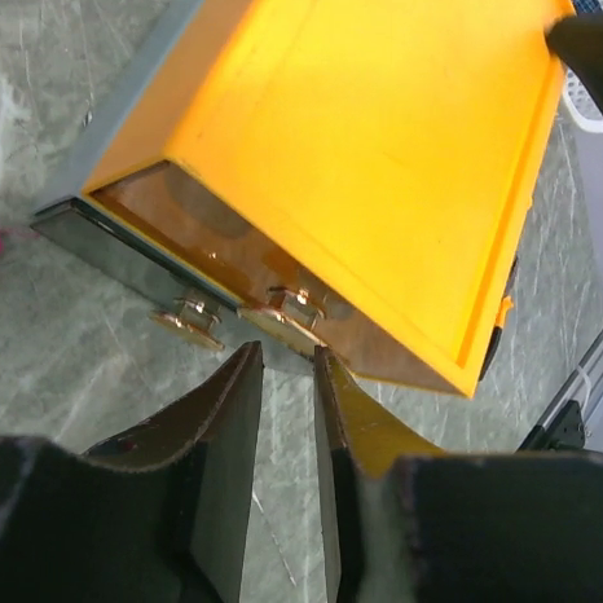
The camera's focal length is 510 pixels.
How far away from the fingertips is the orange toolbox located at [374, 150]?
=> Roughly 7.9 centimetres
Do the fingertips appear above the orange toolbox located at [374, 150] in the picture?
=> No
